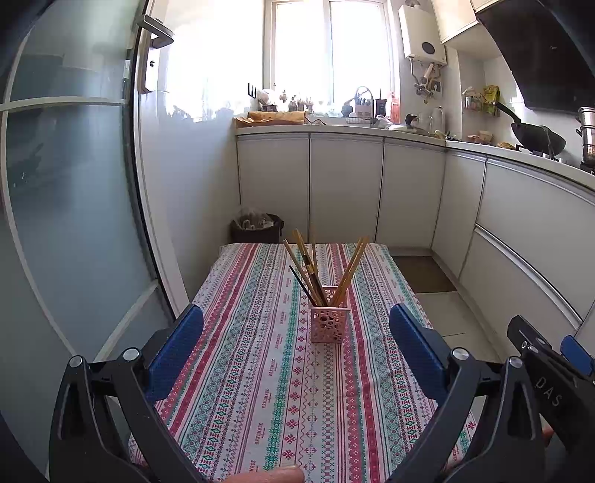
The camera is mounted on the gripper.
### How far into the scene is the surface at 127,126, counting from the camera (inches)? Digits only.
11.2

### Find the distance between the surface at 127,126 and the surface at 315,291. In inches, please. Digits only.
19.1

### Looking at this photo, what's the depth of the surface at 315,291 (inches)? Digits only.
17.9

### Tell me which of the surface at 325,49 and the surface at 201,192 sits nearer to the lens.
surface at 201,192

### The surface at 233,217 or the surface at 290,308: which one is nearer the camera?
surface at 290,308

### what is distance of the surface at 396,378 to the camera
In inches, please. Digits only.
13.7

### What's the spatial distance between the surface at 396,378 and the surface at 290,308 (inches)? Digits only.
11.8

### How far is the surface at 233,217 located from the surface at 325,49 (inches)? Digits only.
62.4

